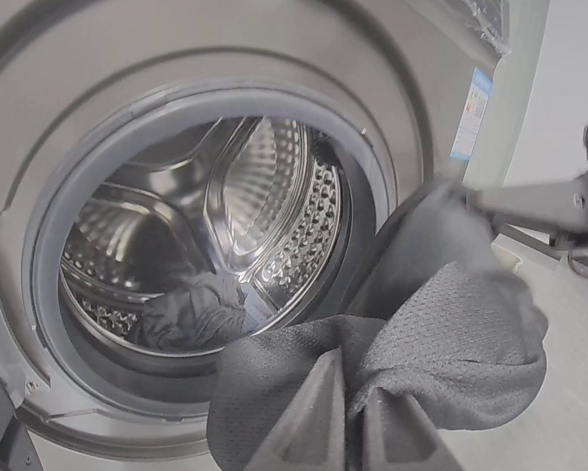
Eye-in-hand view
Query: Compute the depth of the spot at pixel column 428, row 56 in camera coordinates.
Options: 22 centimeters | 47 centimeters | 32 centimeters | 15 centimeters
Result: 22 centimeters
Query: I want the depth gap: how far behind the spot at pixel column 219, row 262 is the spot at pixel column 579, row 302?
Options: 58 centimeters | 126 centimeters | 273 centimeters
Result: 58 centimeters
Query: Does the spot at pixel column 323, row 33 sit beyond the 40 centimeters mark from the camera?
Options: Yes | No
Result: No
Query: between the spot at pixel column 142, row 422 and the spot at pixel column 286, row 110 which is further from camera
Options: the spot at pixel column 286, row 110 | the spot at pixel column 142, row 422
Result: the spot at pixel column 142, row 422
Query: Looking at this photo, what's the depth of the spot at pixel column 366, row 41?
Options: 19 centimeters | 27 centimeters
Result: 19 centimeters
